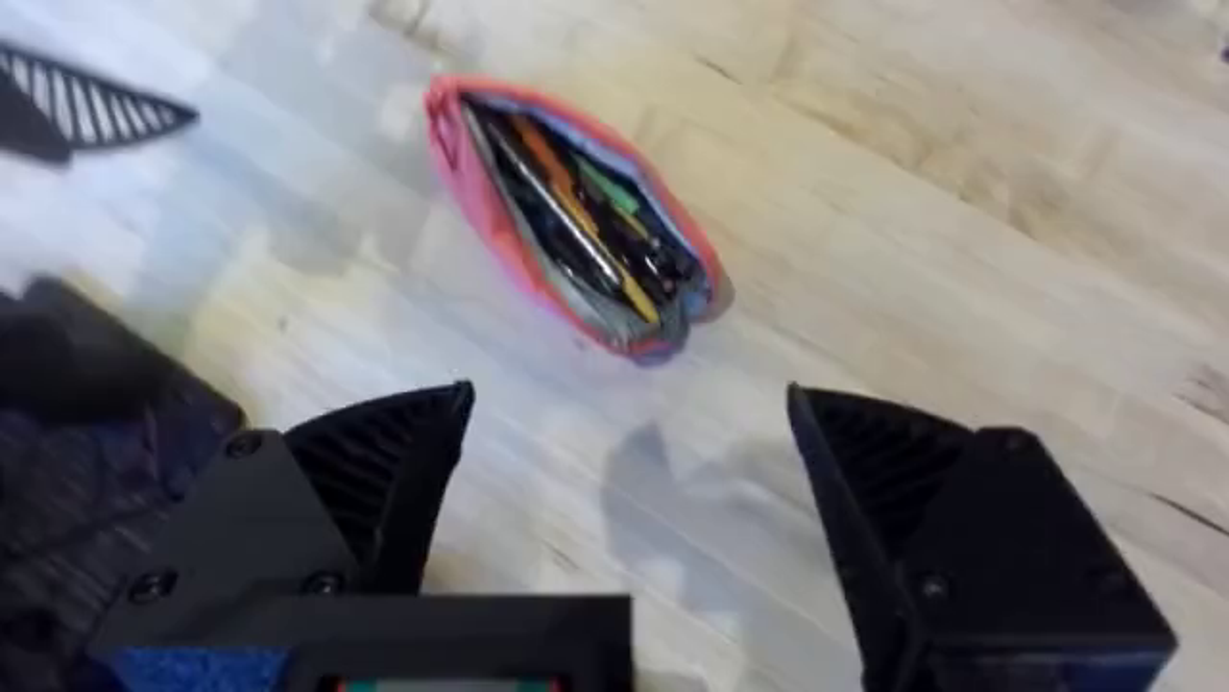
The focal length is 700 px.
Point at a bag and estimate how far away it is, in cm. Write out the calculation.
Pixel: (596, 239)
Endpoints: (448, 77), (687, 335)
Span in the image = sqrt((687 - 448)^2 + (335 - 77)^2) = 352 px
Real span ≈ 21.2 cm
Distance = focal length * real span / span in the image = 700 * 21.2 / 352 = 42.2 cm
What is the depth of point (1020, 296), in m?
0.445
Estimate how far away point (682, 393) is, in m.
0.465
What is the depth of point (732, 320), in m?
0.466
